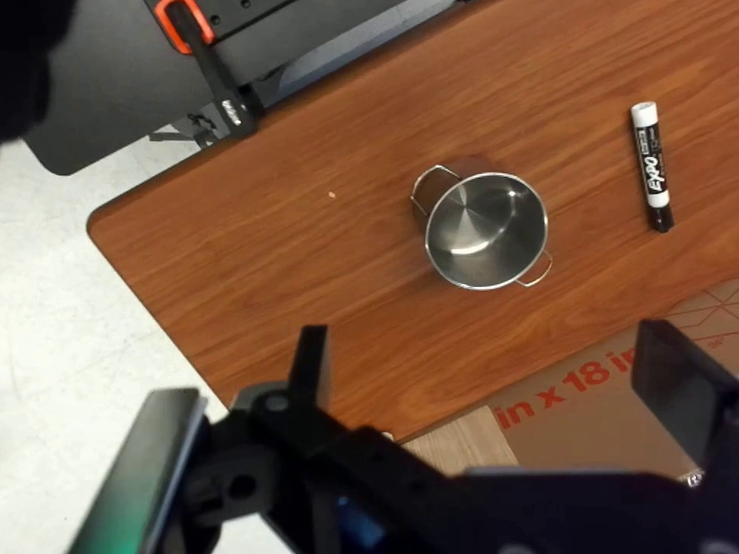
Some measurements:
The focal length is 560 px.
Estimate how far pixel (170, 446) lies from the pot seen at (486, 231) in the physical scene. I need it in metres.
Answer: about 0.436 m
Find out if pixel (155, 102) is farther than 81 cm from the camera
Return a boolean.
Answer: false
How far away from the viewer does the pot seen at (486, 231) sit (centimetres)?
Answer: about 50.6 cm
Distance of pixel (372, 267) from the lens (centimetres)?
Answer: about 50.7 cm
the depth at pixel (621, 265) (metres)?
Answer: about 0.550 m
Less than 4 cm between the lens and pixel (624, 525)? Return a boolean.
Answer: false
